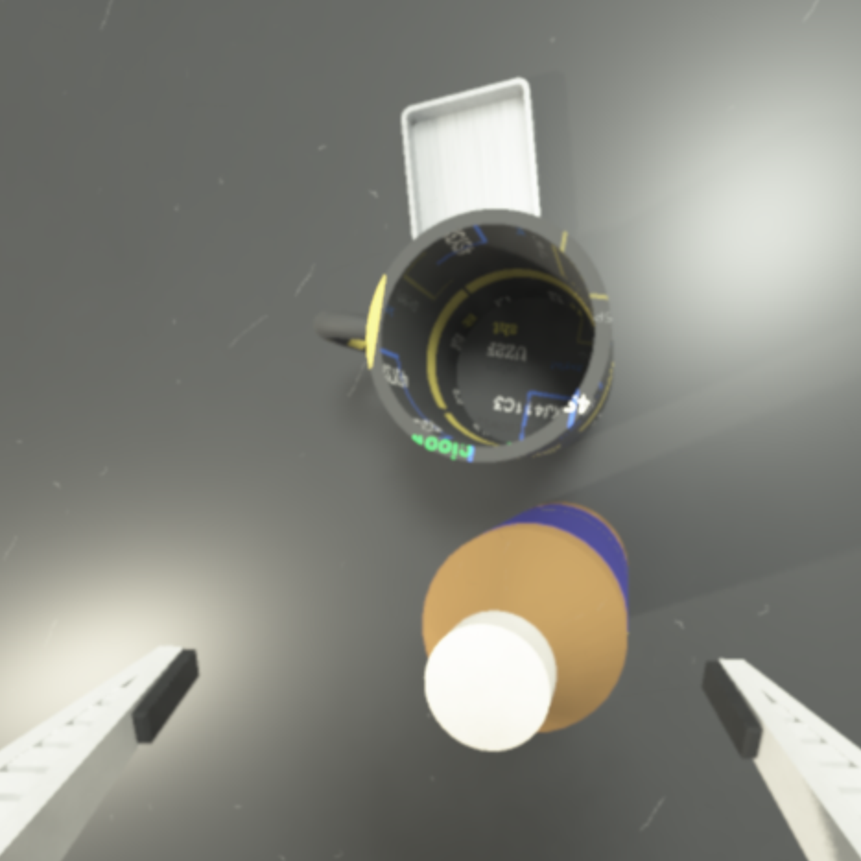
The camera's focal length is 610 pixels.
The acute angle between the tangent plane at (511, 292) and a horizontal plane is 87°.
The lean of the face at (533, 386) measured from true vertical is 90°.
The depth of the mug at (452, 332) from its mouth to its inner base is 3.6 inches.
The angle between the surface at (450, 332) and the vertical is 1°.
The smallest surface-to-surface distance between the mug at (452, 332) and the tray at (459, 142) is 0.5 inches.
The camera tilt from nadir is 18°.
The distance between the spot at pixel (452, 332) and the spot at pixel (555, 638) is 6.4 inches.
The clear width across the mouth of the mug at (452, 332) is 2.8 inches.
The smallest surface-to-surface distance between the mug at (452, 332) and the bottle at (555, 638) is 0.8 inches.
